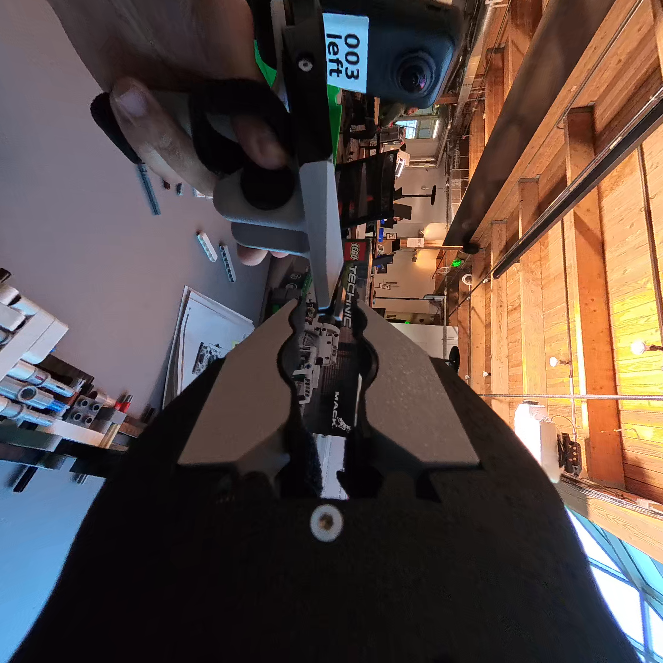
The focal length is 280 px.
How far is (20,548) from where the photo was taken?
7.17 inches

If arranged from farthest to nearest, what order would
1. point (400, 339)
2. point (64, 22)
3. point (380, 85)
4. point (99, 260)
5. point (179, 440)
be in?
1. point (99, 260)
2. point (380, 85)
3. point (64, 22)
4. point (400, 339)
5. point (179, 440)

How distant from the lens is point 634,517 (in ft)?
6.760

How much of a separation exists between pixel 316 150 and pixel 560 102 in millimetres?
5468

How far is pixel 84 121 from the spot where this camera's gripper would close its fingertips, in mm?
231

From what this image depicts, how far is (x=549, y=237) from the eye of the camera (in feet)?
14.471

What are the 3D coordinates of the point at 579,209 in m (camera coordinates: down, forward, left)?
(-1.497, 3.421, -3.051)

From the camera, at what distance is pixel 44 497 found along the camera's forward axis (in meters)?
0.193

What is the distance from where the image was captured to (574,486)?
8.733 ft

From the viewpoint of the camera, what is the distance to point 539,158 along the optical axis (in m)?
4.462

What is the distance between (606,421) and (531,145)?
13.192 feet

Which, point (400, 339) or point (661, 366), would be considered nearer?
point (400, 339)

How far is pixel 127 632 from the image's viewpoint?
0.038m

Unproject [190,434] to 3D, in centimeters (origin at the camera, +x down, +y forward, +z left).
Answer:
(2.6, 6.9, 3.5)

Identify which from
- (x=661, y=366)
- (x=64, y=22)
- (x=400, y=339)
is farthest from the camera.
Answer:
(x=661, y=366)

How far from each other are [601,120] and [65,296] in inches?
217.40

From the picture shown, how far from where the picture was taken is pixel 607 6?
2760 millimetres

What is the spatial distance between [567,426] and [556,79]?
14.276 ft

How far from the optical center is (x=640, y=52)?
297.6 centimetres

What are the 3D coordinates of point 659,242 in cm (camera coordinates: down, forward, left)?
(-83.6, 261.6, -308.7)

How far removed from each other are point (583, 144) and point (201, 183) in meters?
5.300

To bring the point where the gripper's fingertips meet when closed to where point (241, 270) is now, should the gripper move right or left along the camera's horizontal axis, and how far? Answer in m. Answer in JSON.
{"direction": "left", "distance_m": 0.141}

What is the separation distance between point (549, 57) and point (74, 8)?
5.089 metres

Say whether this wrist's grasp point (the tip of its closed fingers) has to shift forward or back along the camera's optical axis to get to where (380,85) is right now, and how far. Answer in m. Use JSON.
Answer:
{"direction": "forward", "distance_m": 0.026}

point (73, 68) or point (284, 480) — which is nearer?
point (284, 480)

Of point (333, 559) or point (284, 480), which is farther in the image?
point (284, 480)

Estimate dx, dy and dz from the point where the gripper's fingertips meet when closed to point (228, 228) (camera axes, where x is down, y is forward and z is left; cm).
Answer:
(-13.0, 24.0, 14.5)
